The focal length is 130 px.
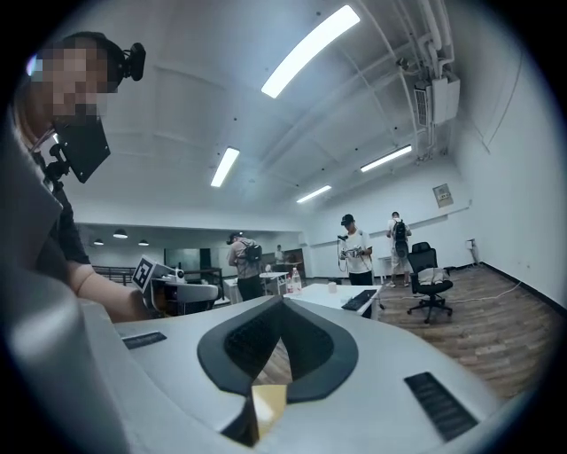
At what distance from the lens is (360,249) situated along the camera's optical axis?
5.422ft

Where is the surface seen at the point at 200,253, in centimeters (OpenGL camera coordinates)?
(-606.9, -207.2, -894.2)

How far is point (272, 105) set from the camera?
1902 millimetres

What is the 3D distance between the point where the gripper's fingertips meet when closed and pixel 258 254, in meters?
2.125

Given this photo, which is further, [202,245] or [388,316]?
[202,245]

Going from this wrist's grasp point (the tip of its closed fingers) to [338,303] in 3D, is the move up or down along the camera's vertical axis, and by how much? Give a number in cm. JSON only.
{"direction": "down", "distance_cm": 60.8}

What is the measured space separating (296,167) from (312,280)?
439.0cm

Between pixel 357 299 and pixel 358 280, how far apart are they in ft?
3.348

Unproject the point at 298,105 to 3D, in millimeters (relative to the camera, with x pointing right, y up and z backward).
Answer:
(293, 2182, -1918)

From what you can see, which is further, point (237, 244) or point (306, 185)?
point (306, 185)

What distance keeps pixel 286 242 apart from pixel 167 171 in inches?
229.15

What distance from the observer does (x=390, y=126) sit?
206.5 cm

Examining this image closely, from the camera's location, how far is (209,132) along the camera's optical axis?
7.592 ft

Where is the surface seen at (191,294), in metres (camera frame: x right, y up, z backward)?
(-0.151, -0.116, -0.183)

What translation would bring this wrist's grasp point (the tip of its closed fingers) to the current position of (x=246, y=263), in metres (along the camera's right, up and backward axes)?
(-0.563, -0.568, -1.964)

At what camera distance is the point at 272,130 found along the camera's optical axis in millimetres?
2503

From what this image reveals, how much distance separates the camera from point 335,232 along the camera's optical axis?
4928 millimetres

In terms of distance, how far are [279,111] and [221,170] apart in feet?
5.183

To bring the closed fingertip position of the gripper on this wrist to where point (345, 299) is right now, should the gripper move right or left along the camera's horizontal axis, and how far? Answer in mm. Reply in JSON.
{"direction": "right", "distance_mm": 548}

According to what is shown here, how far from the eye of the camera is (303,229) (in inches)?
235.97

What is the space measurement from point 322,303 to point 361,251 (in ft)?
3.456

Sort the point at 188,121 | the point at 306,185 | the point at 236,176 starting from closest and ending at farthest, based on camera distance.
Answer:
1. the point at 188,121
2. the point at 236,176
3. the point at 306,185

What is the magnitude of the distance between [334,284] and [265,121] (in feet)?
9.942

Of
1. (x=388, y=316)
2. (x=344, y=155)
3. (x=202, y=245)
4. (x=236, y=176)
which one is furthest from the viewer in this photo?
(x=202, y=245)

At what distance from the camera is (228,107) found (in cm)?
187.5

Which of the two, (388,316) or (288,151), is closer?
(388,316)

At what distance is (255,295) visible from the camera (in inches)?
78.25
